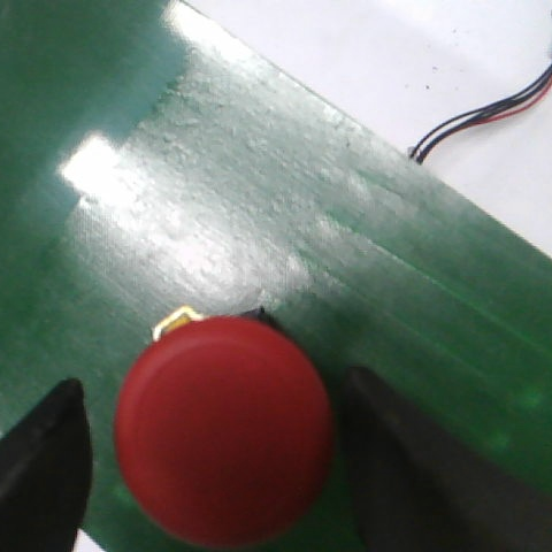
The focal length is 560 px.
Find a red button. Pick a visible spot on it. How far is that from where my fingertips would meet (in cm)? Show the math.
Where the fingertips would meet: pixel (218, 416), depth ≈ 11.7 cm
Red button: pixel (225, 424), depth ≈ 10.2 cm
Forward = object depth - fingertip depth = 10.2 - 11.7 = -1.5 cm
Right of the fingertips ≈ 0.1 cm
Down from the fingertips ≈ -0.3 cm
Total distance = sqrt(forward^2 + right^2 + down^2) = sqrt((-1.5)^2 + 0.1^2 + (-0.3)^2) = 1.5 cm
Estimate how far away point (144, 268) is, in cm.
17.3
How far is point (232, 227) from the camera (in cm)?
17.1
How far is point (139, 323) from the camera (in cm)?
17.2
